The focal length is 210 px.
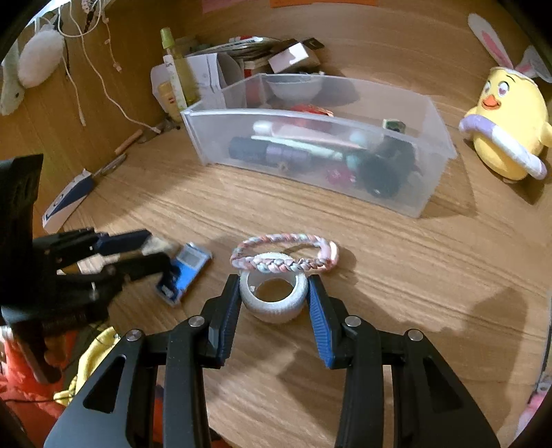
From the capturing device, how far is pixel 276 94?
28.8 centimetres

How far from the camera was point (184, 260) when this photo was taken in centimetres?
15.9

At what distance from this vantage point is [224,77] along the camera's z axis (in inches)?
11.18

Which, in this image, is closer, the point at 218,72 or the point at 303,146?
the point at 303,146

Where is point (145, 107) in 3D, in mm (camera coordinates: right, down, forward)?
(-301, -289, 380)

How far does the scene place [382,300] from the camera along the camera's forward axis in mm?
123

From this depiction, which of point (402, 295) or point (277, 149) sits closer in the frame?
point (402, 295)

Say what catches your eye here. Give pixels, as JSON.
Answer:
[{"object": "white tape roll", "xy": [273, 296]}, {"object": "clear plastic bin", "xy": [428, 193]}, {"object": "yellow chick plush", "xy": [507, 114]}, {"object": "pastel braided band", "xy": [285, 255]}]

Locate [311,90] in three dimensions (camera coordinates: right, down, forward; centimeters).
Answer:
(5.6, -19.8, 25.6)

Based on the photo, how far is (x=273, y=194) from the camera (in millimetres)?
202

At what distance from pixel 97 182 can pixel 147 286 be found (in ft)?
1.043

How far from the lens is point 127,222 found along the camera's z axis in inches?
8.40

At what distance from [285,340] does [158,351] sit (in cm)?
7.9

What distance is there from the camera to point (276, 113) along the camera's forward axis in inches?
5.92

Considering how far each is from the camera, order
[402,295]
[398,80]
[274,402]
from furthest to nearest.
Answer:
[398,80], [402,295], [274,402]

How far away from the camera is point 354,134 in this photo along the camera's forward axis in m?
0.133

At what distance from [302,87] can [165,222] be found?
0.258m

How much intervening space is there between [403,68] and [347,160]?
0.986ft
